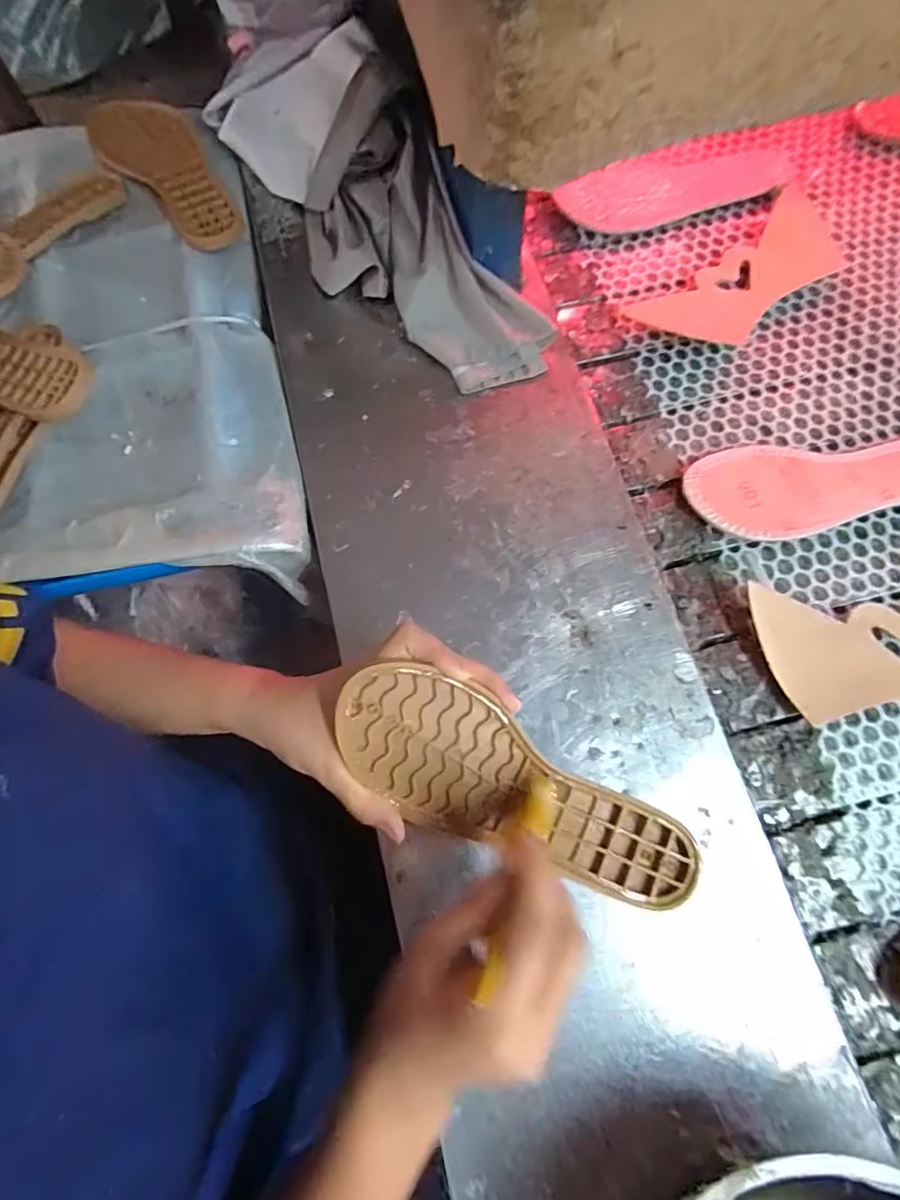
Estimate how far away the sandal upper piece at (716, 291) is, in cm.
48.5
